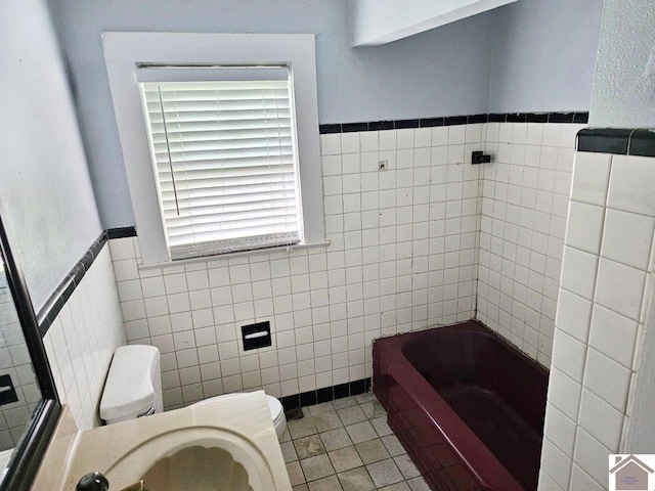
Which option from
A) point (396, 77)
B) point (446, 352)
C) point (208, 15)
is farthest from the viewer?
point (446, 352)

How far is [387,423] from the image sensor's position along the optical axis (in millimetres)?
2480

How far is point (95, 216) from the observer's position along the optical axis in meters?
1.95

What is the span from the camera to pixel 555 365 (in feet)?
3.39

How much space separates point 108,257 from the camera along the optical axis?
205cm

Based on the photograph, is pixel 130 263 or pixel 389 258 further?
pixel 389 258

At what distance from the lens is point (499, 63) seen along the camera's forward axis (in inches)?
93.4

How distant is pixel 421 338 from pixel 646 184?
2.02 m

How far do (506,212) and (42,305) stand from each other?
2253 millimetres

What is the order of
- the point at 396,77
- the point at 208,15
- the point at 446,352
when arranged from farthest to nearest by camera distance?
the point at 446,352 → the point at 396,77 → the point at 208,15

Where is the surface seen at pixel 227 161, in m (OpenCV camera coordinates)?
(-0.50, -0.43, 2.12)

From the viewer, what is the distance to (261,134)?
84.1 inches

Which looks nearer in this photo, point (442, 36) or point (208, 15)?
point (208, 15)

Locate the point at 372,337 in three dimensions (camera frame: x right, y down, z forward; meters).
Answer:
(0.28, 0.58, 2.66)

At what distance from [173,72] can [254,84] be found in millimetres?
372

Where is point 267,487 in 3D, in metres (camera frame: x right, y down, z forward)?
(-0.15, 0.60, 1.05)

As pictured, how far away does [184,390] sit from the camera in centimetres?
239

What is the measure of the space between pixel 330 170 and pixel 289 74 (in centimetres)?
53

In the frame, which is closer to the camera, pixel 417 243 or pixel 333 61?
pixel 333 61

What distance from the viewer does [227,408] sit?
52.5 inches

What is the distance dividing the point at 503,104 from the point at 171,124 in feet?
5.86

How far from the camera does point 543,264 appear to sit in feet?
7.27

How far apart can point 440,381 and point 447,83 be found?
1.81m
